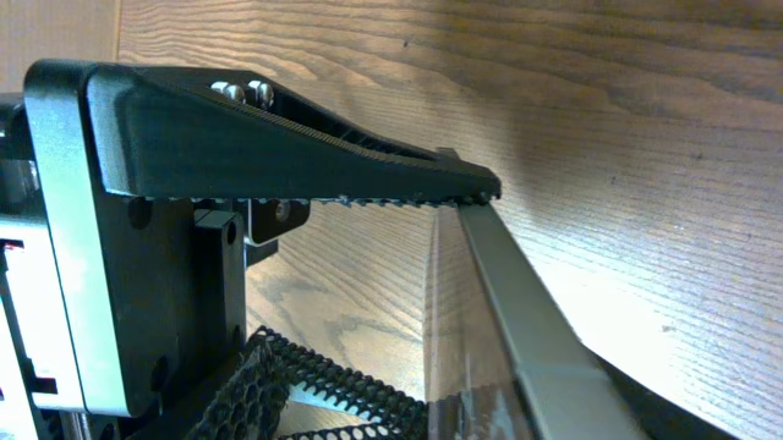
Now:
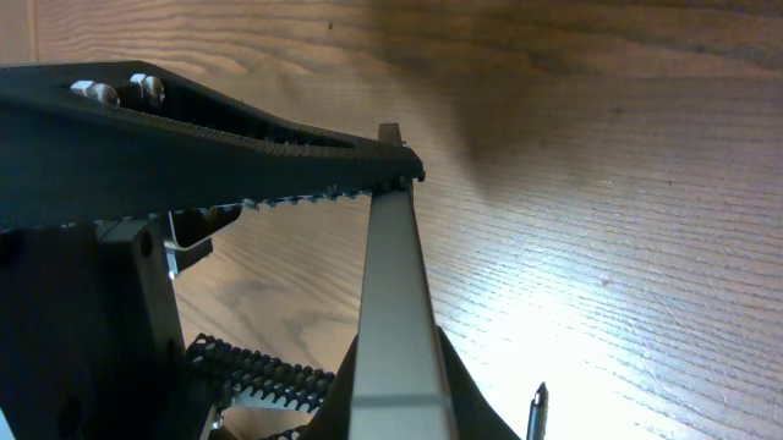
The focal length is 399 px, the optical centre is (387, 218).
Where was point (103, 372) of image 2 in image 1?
moved
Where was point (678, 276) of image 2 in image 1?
[749, 333]
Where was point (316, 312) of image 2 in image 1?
[358, 318]
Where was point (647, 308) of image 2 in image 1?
[711, 362]
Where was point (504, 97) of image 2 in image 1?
[577, 130]
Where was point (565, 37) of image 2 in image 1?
[649, 78]
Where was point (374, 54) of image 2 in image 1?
[447, 75]
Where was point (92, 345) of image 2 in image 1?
moved
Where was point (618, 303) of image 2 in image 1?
[678, 351]
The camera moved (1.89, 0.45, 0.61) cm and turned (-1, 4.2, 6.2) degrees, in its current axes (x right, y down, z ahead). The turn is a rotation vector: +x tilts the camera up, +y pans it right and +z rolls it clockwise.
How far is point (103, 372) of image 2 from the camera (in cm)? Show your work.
In image 1: it moved, so can't triangulate
Depth by eye: about 11.3 cm
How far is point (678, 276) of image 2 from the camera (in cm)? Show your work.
In image 1: (749, 333)
Lens distortion: small
Without the rotation = (749, 333) rotated by (1, -4.2, -6.2) degrees = (707, 283)
Parallax in x = 707 - 678 = 29 px
Pixels from centre = 707 - 387 = 320 px
Depth = (focal length * move right - pixels from centre * move ahead) / parallax = (399 * 1.89 - 320 * 0.61) / 29 = (754.11 - 195.2) / 29 = 558.91 / 29 = 19.3 cm
